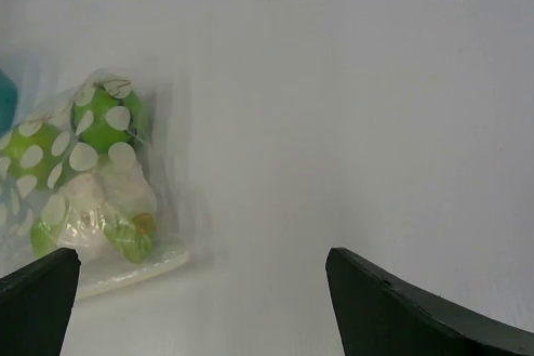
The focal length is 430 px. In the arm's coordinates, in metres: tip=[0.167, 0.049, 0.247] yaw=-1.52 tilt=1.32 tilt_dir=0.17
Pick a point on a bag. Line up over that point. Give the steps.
Bag: pixel (83, 194)
Where the gripper would land: (323, 330)
Gap right in the picture ≈ -0.194 m
Gap up in the picture ≈ 0.123 m
Picture right, in the arm's axes = (cos(yaw), sin(yaw)) = (cos(-1.52), sin(-1.52)) = (0.051, -0.999)
Picture up, in the arm's axes = (-sin(yaw), cos(yaw)) = (0.999, 0.051)
Move = gap right * picture right + gap up * picture up = -0.194 * (0.051, -0.999) + 0.123 * (0.999, 0.051) = (0.113, 0.200) m
Target = tip + move = (0.167, 0.049) + (0.113, 0.200) = (0.280, 0.249) m
Length of the move = sqrt(0.113^2 + 0.200^2) = 0.230 m
Lined up already (within 0.02 m)? 0.230 >= 0.02, so no
